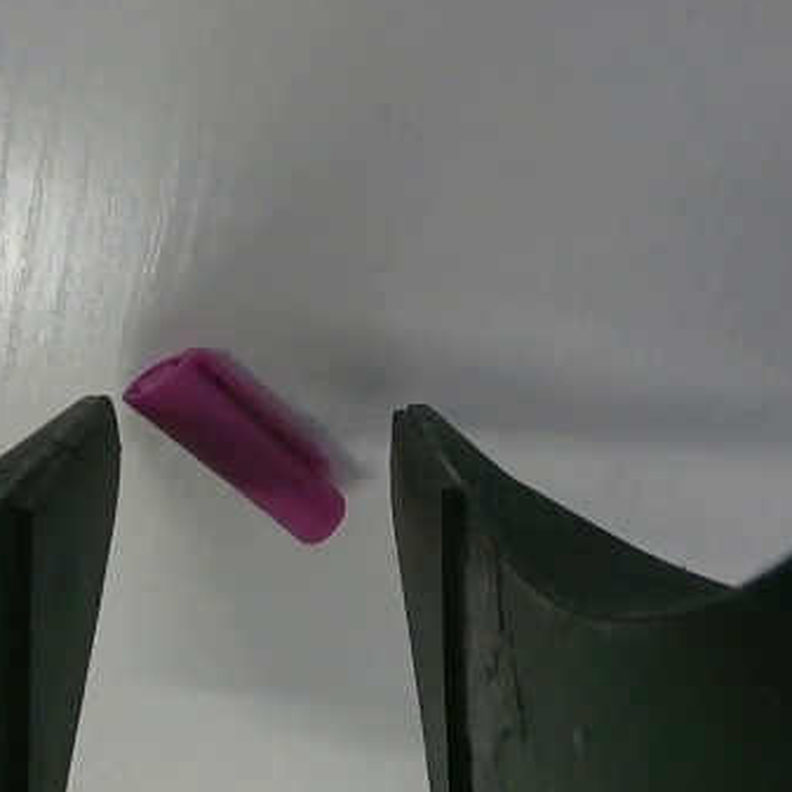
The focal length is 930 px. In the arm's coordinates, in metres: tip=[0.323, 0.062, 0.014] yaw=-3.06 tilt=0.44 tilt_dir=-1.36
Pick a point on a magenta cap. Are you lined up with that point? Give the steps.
Magenta cap: pixel (196, 393)
Going straight down, the gripper lands at: (273, 397)
Gap right in the image: about -0.012 m
Gap up in the image: about 0.003 m
Image right, in the arm's axes = (cos(yaw), sin(yaw)) = (cos(-3.06), sin(-3.06)) = (-0.997, -0.082)
Image up, in the arm's axes = (-sin(yaw), cos(yaw)) = (0.082, -0.997)
Move = gap right * image right + gap up * image up = -0.012 * (-0.997, -0.082) + 0.003 * (0.082, -0.997) = (0.012, -0.002) m
Goal = tip + move = (0.323, 0.062) + (0.012, -0.002) = (0.335, 0.060) m
Distance to move = sqrt(0.012^2 + (-0.002)^2) = 0.012 m
Lined up (within 0.02 m)? 0.012 < 0.02, so yes
